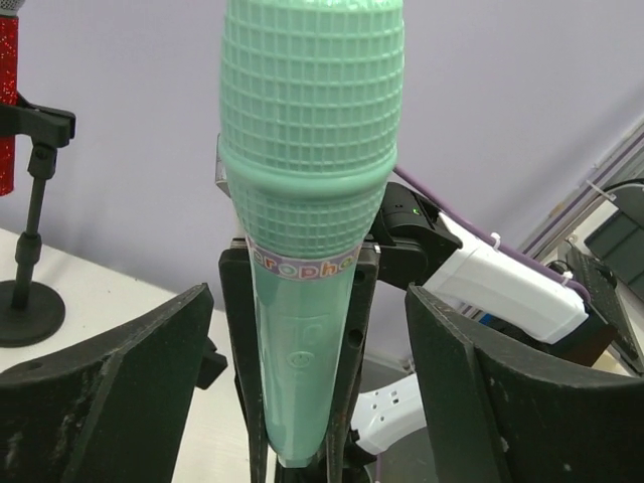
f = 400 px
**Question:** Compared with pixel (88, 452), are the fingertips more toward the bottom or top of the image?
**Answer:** Top.

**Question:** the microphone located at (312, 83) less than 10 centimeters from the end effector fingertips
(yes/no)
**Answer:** Yes.

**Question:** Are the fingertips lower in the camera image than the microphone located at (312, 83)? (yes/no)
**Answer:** Yes.

